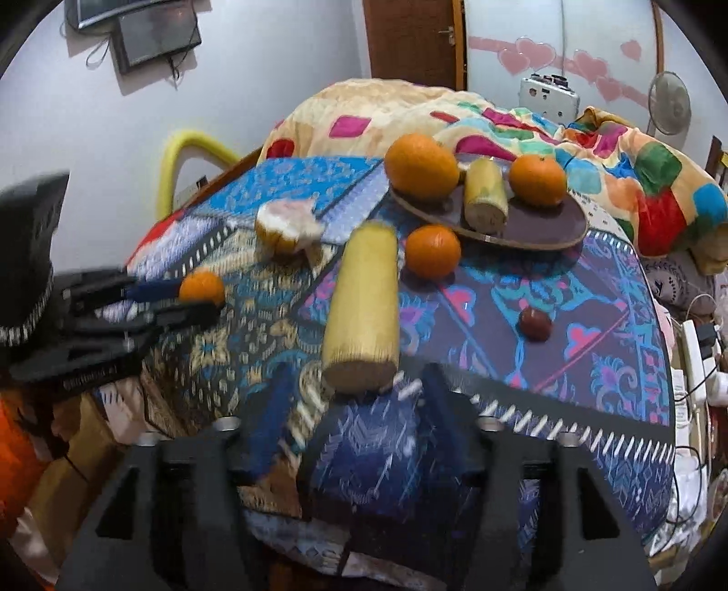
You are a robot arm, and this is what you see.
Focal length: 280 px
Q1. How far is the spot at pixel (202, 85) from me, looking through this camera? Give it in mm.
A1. approx. 885 millimeters

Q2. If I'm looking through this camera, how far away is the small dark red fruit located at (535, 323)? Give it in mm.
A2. approx. 139 millimeters

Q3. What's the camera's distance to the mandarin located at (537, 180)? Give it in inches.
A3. approx. 7.9 inches

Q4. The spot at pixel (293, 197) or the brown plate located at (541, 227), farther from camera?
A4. the spot at pixel (293, 197)

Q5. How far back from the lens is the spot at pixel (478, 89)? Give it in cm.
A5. approx. 138.5 centimeters

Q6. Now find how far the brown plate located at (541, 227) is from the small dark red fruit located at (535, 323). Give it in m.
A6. approx. 0.116 meters

